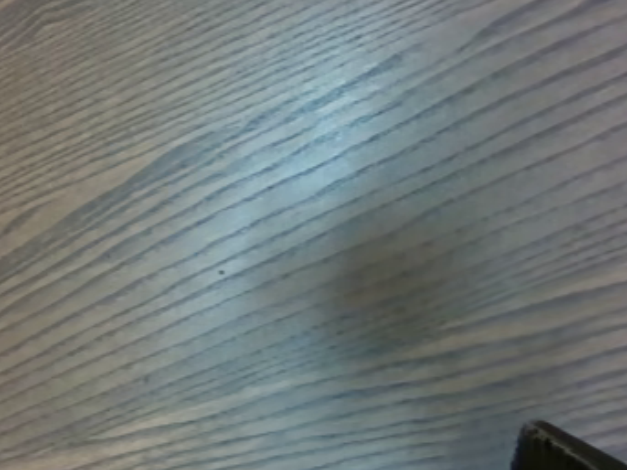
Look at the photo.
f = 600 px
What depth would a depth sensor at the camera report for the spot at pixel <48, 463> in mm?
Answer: Approximately 289 millimeters.
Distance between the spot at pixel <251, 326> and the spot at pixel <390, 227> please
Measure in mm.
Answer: Approximately 78 millimeters.
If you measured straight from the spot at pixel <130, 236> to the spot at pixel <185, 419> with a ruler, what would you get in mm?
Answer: Approximately 93 millimeters.
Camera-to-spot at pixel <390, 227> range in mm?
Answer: Approximately 273 millimeters.
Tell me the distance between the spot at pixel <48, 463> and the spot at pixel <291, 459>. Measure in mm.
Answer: Approximately 127 millimeters.
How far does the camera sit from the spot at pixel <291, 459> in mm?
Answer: Approximately 281 millimeters.
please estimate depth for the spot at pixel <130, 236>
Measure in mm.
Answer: Approximately 280 millimeters.
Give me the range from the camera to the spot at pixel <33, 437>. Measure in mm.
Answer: Approximately 289 millimeters.
